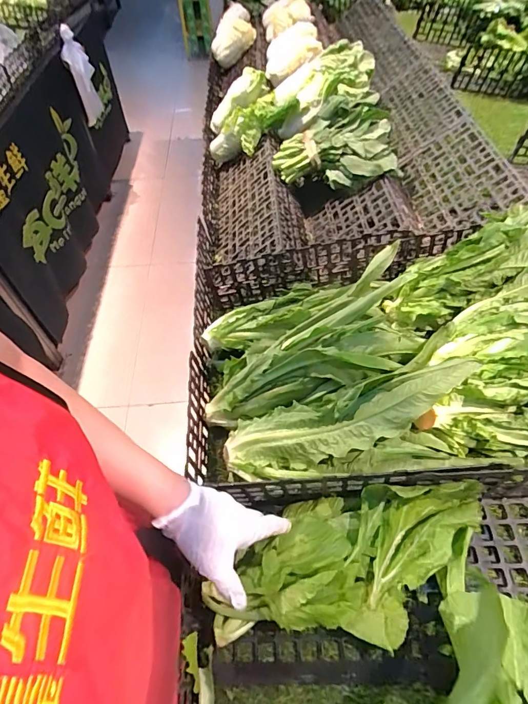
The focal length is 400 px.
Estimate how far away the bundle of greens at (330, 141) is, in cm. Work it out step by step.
Edge pixels: (271, 160), (397, 160)
Real size ≈ 26.9 cm
Apparent size = 397 − 271 = 126 px
Distance from the camera = focal length × real size ÷ apparent size = 400 × 26.9 ÷ 126 = 85.4 cm
